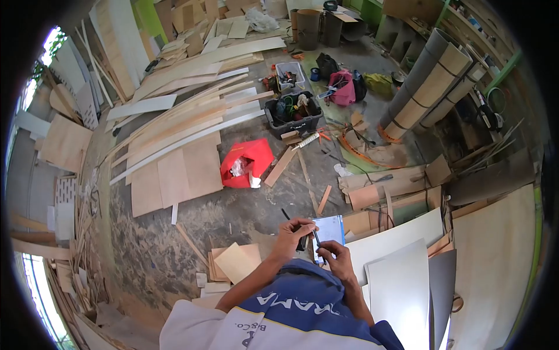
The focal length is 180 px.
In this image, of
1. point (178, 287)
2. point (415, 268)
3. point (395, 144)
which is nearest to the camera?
point (415, 268)

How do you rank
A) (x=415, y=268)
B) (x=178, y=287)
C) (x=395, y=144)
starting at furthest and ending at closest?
(x=395, y=144), (x=178, y=287), (x=415, y=268)

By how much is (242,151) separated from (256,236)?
67.4cm

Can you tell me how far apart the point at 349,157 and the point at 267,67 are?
1.403m

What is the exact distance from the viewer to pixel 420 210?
49.66 inches

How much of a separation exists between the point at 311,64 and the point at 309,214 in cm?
171.4

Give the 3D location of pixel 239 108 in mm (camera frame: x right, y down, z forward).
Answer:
(-406, -758, 1633)

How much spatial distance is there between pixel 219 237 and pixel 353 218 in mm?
1109

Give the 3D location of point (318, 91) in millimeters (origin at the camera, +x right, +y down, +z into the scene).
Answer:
(398, -996, 1704)

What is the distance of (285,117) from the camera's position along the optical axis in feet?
4.931

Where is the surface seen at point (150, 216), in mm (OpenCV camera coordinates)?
(-1310, 312, 1449)

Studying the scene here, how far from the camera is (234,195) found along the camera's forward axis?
1498 millimetres

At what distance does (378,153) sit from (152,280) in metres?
2.557

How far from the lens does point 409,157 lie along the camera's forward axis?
142.9 cm

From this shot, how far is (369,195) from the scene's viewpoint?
140.1 centimetres

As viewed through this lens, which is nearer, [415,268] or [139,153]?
[415,268]

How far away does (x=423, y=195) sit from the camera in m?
1.303

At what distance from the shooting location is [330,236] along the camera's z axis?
4.061 feet

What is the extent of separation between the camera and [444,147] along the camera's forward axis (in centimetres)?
142.9

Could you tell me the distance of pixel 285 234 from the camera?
1.506 ft

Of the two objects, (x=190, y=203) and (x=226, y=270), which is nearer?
(x=226, y=270)

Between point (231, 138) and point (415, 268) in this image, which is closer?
point (415, 268)

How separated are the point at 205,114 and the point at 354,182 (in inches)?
60.26
